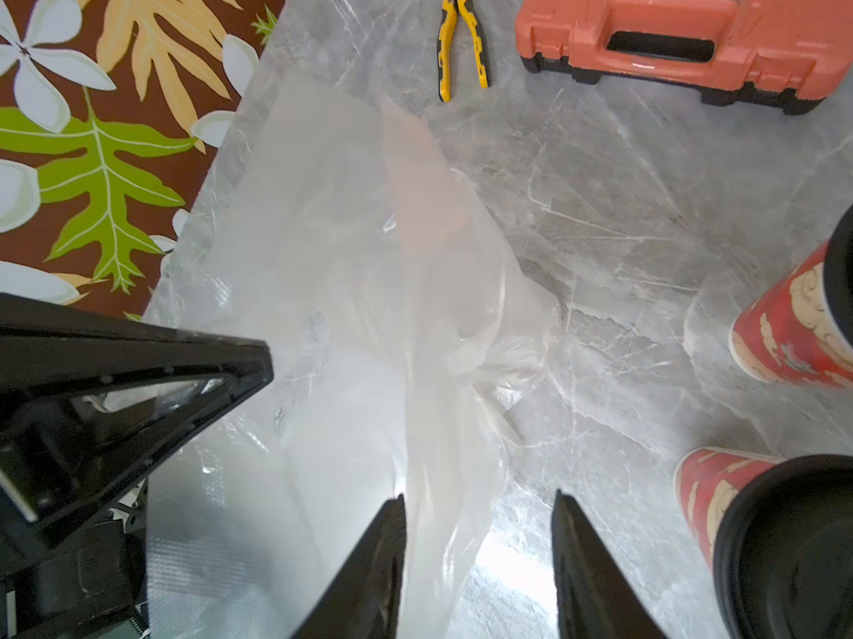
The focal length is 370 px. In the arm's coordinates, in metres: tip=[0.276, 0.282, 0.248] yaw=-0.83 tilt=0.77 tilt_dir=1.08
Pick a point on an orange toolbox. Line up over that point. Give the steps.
Orange toolbox: at (761, 43)
Spot straight below the gripper: (556, 444)
Error right in the image ≈ 0.169 m
Error up in the image ≈ 0.278 m
Image right, in the arm's axes = (cos(yaw), sin(yaw)) = (cos(-0.83), sin(-0.83)) = (0.675, -0.738)
Image up, in the arm's axes = (-sin(yaw), cos(yaw)) = (0.738, 0.675)
Move = error right · image right + error up · image up = 0.169 · (0.675, -0.738) + 0.278 · (0.738, 0.675) = (0.319, 0.063) m
Goal = tip + move = (0.276, 0.282) + (0.319, 0.063) = (0.595, 0.345) m
Length of the move = √(0.319² + 0.063²) = 0.325 m
Lined up to begin with (within 0.02 m)? 0.325 ≥ 0.02, so no
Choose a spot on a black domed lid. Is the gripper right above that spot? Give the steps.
Black domed lid: at (852, 551)
Spot straight below the gripper: (556, 444)
Error right in the image ≈ 0.107 m
Error up in the image ≈ -0.013 m
Image right, in the arm's axes = (cos(yaw), sin(yaw)) = (cos(-0.83), sin(-0.83)) = (0.675, -0.738)
Image up, in the arm's axes = (-sin(yaw), cos(yaw)) = (0.738, 0.675)
Move = error right · image right + error up · image up = 0.107 · (0.675, -0.738) + (-0.013) · (0.738, 0.675) = (0.063, -0.088) m
Goal = tip + move = (0.276, 0.282) + (0.063, -0.088) = (0.339, 0.194) m
Length of the move = √(0.063² + (-0.088)²) = 0.108 m
Lined up (within 0.02 m)? 0.108 ≥ 0.02, so no
